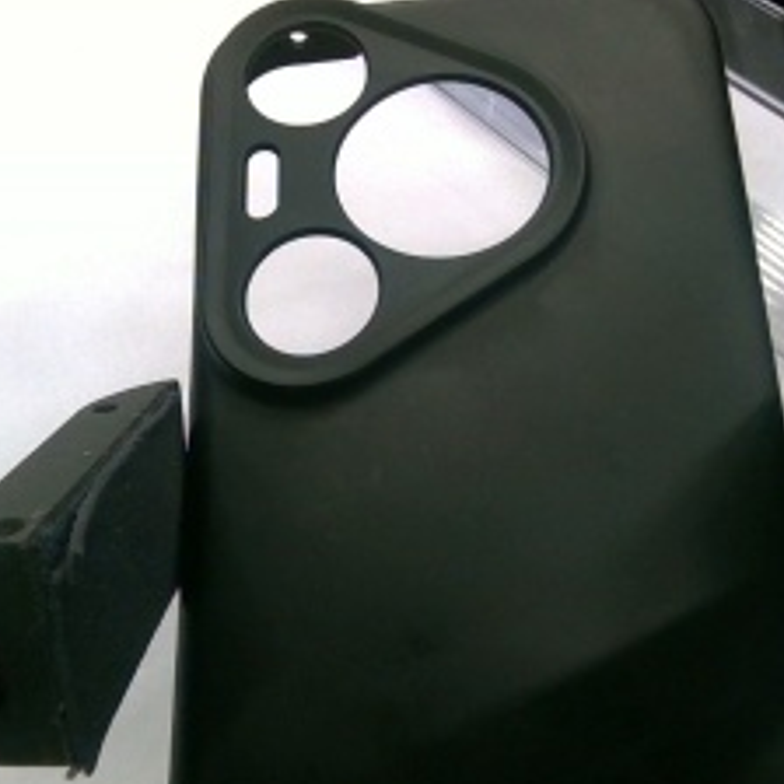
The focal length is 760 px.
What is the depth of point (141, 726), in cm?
14.4
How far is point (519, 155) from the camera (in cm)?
33.2
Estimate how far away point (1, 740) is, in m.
0.067
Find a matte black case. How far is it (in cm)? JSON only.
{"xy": [502, 652], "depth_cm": 8.3}
